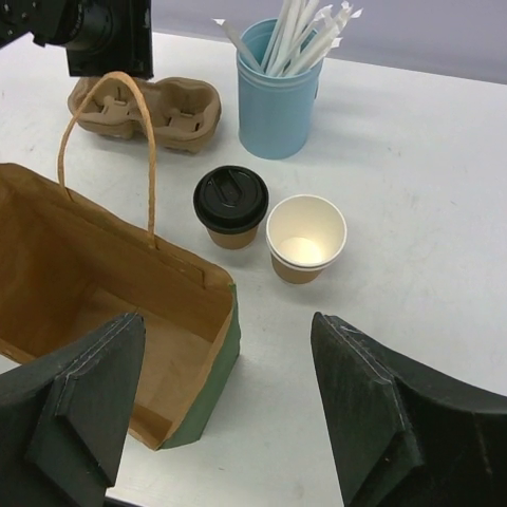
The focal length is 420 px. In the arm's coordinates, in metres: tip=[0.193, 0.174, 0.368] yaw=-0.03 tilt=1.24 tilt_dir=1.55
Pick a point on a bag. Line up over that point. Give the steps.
Bag: at (51, 264)
Spot straight below the gripper: (237, 382)
Gap right in the image ≈ -0.190 m
Gap up in the image ≈ 0.108 m
Image right, in the arm's axes = (cos(yaw), sin(yaw)) = (cos(-0.03), sin(-0.03)) = (1.000, -0.030)
Image up, in the arm's axes = (-sin(yaw), cos(yaw)) = (0.030, 1.000)
Move = gap right * image right + gap up * image up = -0.190 * (1.000, -0.030) + 0.108 * (0.030, 1.000) = (-0.187, 0.114) m
Target = tip + move = (0.193, 0.174) + (-0.187, 0.114) = (0.006, 0.288) m
Distance to move = sqrt((-0.187)^2 + 0.114^2) = 0.219 m
Lined up before the move (within 0.02 m)? 0.219 >= 0.02, so no
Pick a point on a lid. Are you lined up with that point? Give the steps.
Lid: at (231, 198)
Spot straight below the gripper: (237, 382)
Gap right in the image ≈ -0.003 m
Gap up in the image ≈ 0.195 m
Image right, in the arm's axes = (cos(yaw), sin(yaw)) = (cos(-0.03), sin(-0.03)) = (1.000, -0.030)
Image up, in the arm's axes = (-sin(yaw), cos(yaw)) = (0.030, 1.000)
Move = gap right * image right + gap up * image up = -0.003 * (1.000, -0.030) + 0.195 * (0.030, 1.000) = (0.003, 0.195) m
Target = tip + move = (0.193, 0.174) + (0.003, 0.195) = (0.196, 0.369) m
Distance to move = sqrt(0.003^2 + 0.195^2) = 0.195 m
Lined up (within 0.02 m)? 0.195 >= 0.02, so no
